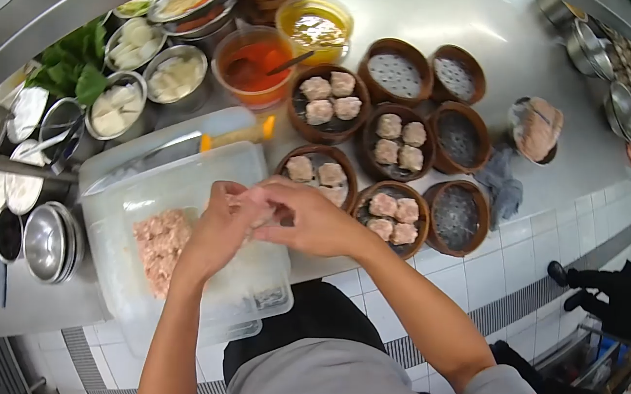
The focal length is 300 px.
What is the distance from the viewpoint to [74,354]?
114.4cm

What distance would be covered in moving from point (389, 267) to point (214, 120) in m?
0.41

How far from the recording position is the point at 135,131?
512 mm

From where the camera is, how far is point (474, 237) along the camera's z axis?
548 mm

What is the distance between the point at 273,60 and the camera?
21.10 inches

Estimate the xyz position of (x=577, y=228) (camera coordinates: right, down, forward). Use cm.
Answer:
(189.0, 13.8, 153.4)

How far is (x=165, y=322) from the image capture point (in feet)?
0.95

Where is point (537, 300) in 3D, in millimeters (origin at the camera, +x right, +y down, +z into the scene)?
(1473, 612, 1485)

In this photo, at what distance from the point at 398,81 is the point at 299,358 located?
0.54 m

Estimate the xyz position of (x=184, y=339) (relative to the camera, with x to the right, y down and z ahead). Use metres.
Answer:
(-0.152, 0.161, 0.294)

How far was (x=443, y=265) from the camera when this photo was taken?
1426mm

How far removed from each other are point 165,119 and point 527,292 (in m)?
2.04

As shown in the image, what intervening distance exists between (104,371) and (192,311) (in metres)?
1.57

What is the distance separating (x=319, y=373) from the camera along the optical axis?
1.137 ft

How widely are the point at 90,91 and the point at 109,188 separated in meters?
0.20

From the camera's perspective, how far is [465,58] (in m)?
0.57

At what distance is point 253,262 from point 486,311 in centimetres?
156.2

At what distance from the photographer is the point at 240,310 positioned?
0.50 metres
